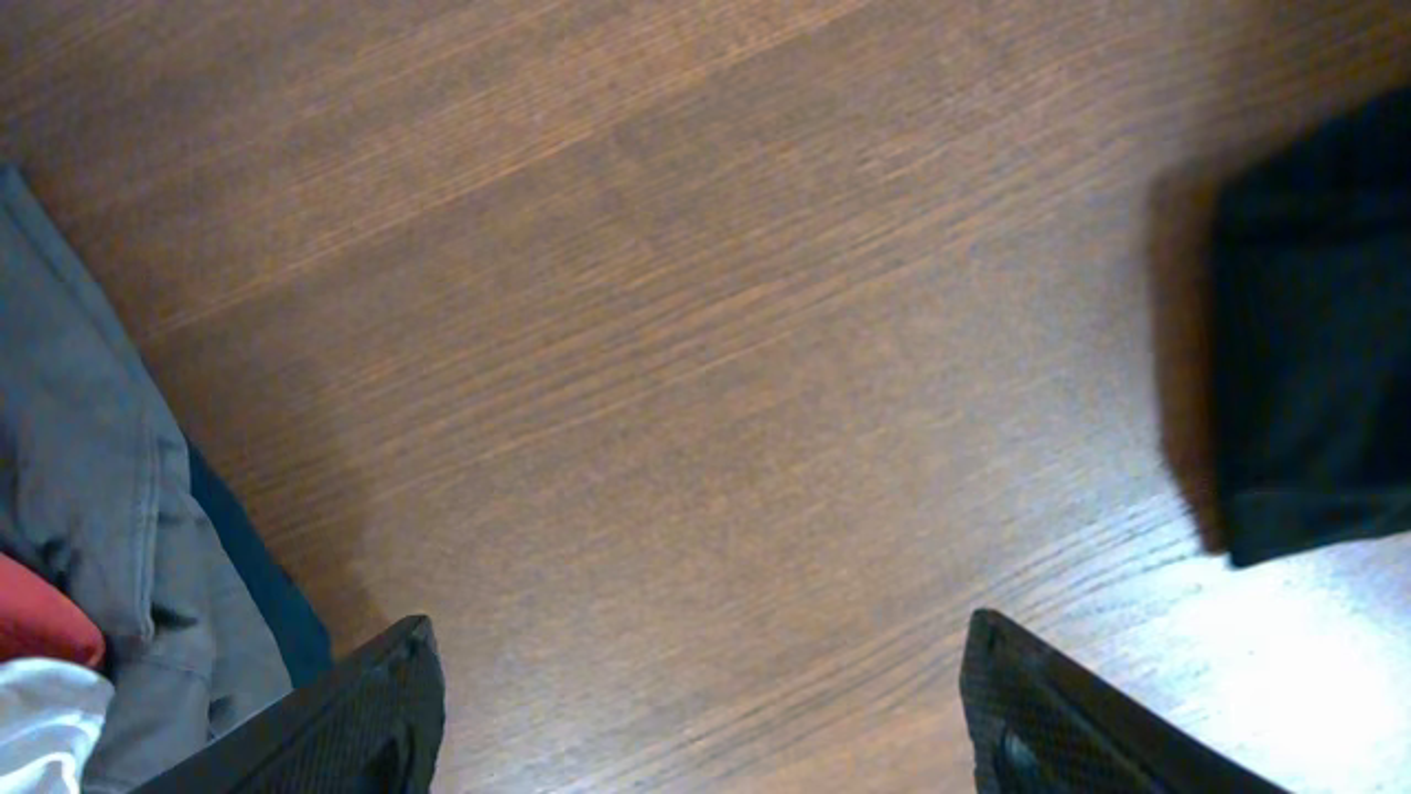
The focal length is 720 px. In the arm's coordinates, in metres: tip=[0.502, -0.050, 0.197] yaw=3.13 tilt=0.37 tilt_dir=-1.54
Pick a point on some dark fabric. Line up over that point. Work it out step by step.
Dark fabric: pixel (1310, 245)
Going straight down, the gripper lands at: (712, 435)
Offset right in the picture ≈ 0.224 m
Offset up in the picture ≈ 0.079 m
Picture right, in the arm's axes = (cos(yaw), sin(yaw)) = (cos(3.13), sin(3.13)) = (-1.000, 0.012)
Picture up, in the arm's axes = (-sin(yaw), cos(yaw)) = (-0.012, -1.000)
Move = offset right × picture right + offset up × picture up = 0.224 × (-1.000, 0.012) + 0.079 × (-0.012, -1.000) = (-0.225, -0.076) m
Goal = tip + move = (0.502, -0.050) + (-0.225, -0.076) = (0.277, -0.126) m
Distance to move = √((-0.225)² + (-0.076)²) = 0.237 m
Already lined up (within 0.02 m)? 0.237 ≥ 0.02, so no
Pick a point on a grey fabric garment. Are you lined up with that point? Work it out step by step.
Grey fabric garment: pixel (104, 526)
Going straight down, the gripper lands at: (712, 435)
Offset right in the picture ≈ -0.200 m
Offset up in the picture ≈ -0.024 m
Picture right, in the arm's axes = (cos(yaw), sin(yaw)) = (cos(3.13), sin(3.13)) = (-1.000, 0.012)
Picture up, in the arm's axes = (-sin(yaw), cos(yaw)) = (-0.012, -1.000)
Move = offset right × picture right + offset up × picture up = -0.200 × (-1.000, 0.012) + (-0.024) × (-0.012, -1.000) = (0.200, 0.022) m
Goal = tip + move = (0.502, -0.050) + (0.200, 0.022) = (0.702, -0.028) m
Distance to move = √(0.200² + 0.022²) = 0.201 m
Lined up (within 0.02 m)? 0.201 ≥ 0.02, so no
